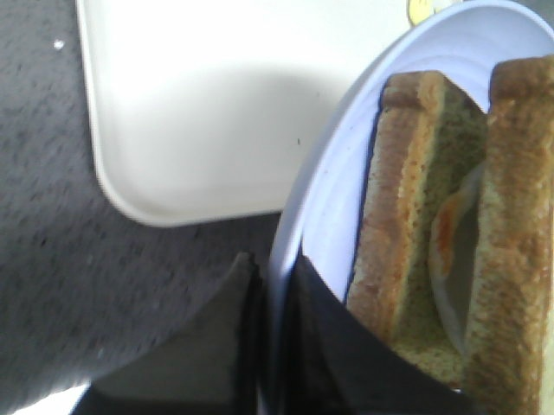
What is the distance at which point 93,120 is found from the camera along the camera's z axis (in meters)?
0.206

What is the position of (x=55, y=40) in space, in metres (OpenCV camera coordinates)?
(-0.114, -0.076, 0.220)

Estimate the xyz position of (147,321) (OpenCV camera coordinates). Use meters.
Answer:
(-0.065, 0.066, 0.212)

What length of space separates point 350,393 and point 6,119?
0.663ft

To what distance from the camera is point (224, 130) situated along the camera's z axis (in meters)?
0.260

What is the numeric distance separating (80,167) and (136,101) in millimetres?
48

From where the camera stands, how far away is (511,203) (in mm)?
129

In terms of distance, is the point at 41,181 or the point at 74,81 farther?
the point at 74,81

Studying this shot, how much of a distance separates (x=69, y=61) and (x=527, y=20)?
0.705ft

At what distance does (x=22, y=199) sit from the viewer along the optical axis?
0.190m

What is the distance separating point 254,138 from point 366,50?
15.3cm

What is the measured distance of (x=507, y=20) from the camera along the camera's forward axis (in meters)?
0.174

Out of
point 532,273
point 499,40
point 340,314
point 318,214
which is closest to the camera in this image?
point 340,314

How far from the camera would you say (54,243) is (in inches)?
7.61

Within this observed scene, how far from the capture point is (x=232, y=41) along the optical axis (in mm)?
282

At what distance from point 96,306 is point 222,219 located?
79 mm

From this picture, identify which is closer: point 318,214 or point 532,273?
point 532,273

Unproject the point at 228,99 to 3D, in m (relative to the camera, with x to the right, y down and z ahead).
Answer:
(-0.031, -0.056, 0.269)

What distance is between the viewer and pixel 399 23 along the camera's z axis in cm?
39.9

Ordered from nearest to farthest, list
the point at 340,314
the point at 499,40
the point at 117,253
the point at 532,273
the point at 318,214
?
the point at 340,314, the point at 532,273, the point at 318,214, the point at 499,40, the point at 117,253

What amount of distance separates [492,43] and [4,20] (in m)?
0.229

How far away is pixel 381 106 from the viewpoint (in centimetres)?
16.3

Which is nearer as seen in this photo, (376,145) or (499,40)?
(376,145)
